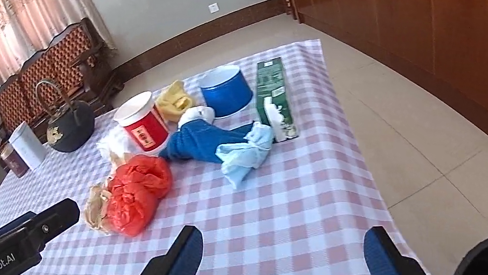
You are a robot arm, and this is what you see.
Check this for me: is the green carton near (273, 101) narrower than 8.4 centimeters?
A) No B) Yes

B) Yes

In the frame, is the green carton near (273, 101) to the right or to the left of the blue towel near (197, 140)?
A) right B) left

A) right

